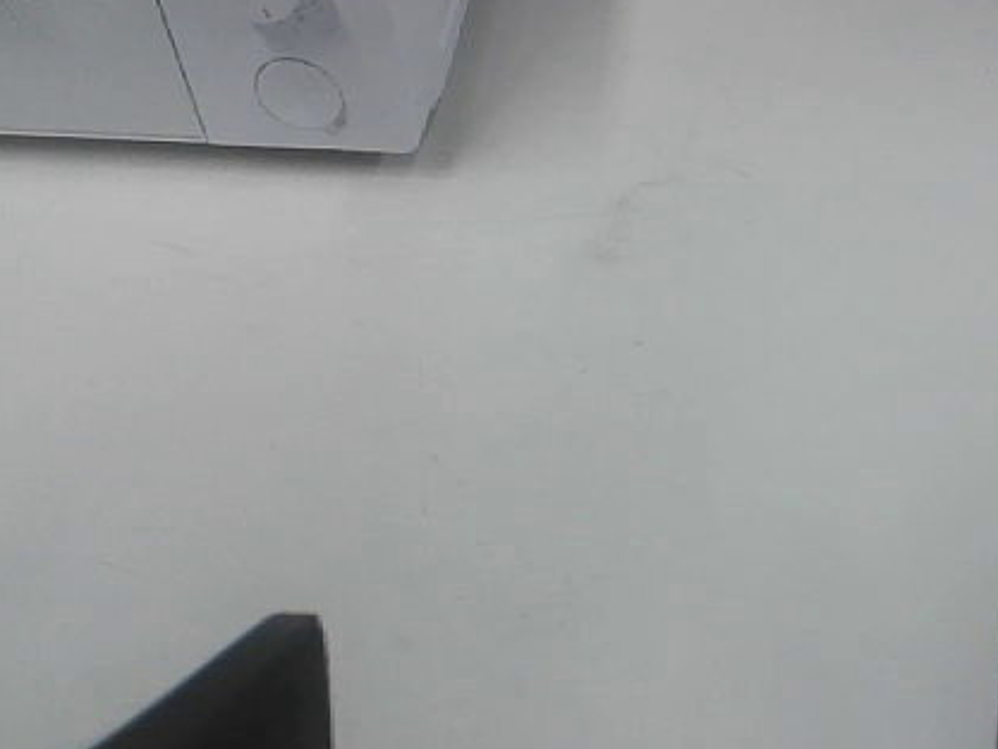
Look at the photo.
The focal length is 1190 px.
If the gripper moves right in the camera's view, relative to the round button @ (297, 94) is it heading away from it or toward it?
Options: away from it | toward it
away from it

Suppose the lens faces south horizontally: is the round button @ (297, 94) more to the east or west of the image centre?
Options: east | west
east

